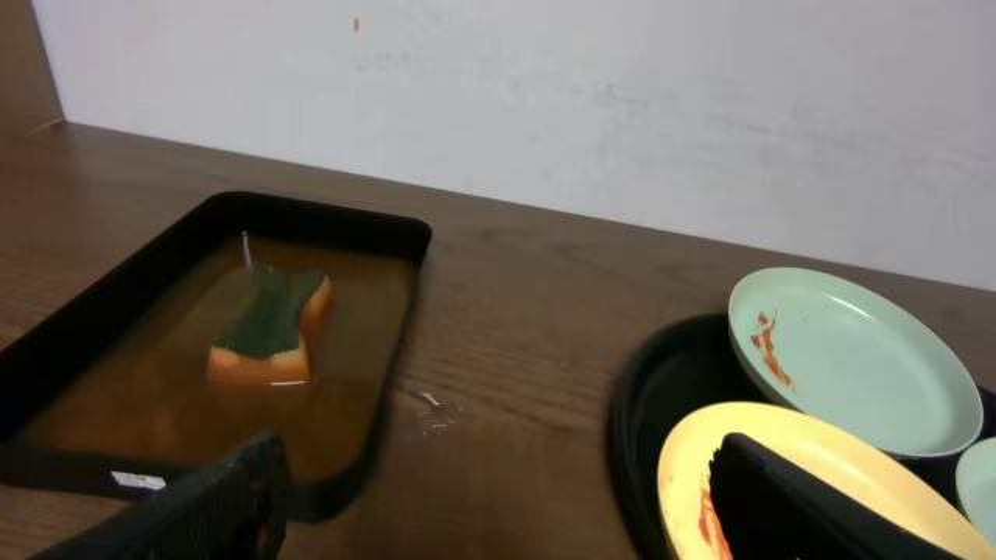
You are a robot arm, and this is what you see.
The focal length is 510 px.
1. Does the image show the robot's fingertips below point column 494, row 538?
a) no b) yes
a) no
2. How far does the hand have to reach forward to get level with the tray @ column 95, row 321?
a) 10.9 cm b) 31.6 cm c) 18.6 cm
c) 18.6 cm
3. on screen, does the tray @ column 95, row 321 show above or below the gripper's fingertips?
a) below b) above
b) above
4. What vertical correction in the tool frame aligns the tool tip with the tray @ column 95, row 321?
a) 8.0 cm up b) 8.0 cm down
b) 8.0 cm down
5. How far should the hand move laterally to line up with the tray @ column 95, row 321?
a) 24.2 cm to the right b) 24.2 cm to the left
b) 24.2 cm to the left
